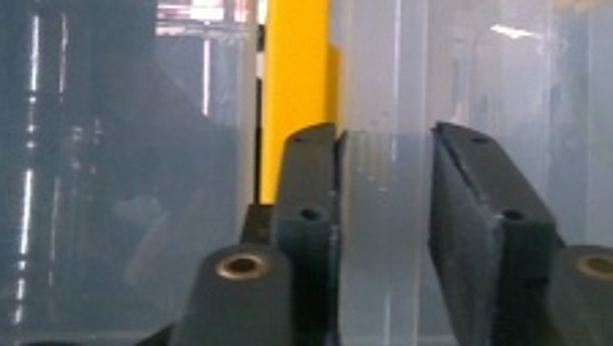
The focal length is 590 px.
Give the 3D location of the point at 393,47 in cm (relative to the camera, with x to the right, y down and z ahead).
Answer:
(1.4, -2.0, 9.1)

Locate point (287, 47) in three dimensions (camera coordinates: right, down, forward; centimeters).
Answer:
(-0.3, -2.4, 11.0)

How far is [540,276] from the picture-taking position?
0.074m

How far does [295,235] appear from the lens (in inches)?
2.90

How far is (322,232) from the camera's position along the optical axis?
7.3 cm

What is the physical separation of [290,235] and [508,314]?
30 mm

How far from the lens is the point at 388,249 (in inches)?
3.59

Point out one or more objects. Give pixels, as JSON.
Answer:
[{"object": "drawer", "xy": [521, 118]}]

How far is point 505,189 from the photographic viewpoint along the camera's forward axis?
3.13 inches

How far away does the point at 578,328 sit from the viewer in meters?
0.063

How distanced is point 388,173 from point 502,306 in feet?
0.087

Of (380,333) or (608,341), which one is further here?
(380,333)

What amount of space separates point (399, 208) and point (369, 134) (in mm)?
12

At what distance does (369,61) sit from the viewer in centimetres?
9.1

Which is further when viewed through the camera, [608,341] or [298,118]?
[298,118]

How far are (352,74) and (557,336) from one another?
46 millimetres

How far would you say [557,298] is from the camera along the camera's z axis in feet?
0.226
